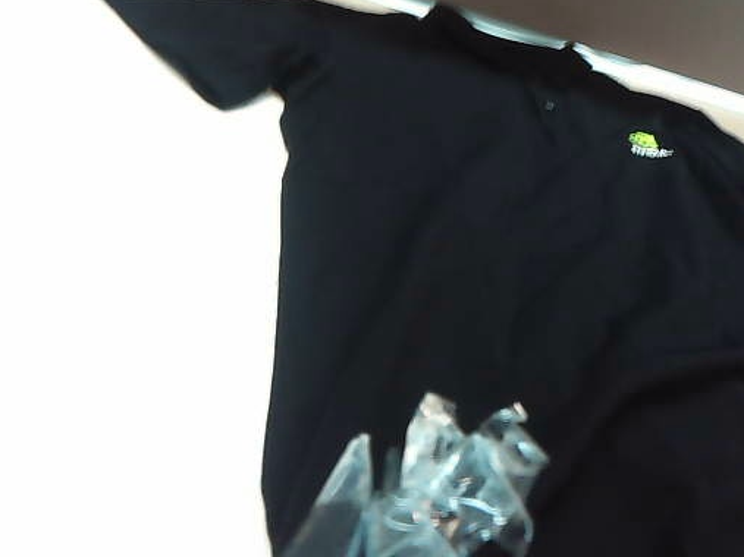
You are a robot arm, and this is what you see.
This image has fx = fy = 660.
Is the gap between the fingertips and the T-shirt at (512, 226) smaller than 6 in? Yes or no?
no
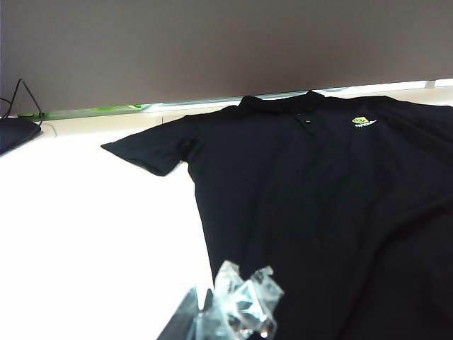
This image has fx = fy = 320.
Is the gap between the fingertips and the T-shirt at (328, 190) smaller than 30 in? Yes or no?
yes
